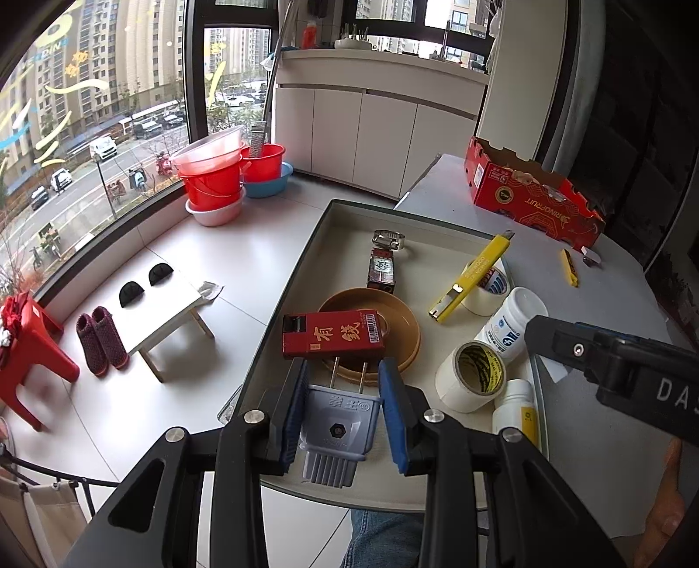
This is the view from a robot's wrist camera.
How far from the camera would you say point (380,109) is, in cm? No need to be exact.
107 centimeters or so.

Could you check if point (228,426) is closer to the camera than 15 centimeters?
yes

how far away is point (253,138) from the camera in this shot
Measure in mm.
Around 1250 millimeters.

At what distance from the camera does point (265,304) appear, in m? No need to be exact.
Roughly 0.92 meters.

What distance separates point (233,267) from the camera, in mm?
Around 1035 millimeters.

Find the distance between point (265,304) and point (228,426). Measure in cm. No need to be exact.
Roughly 89 centimeters in a straight line.

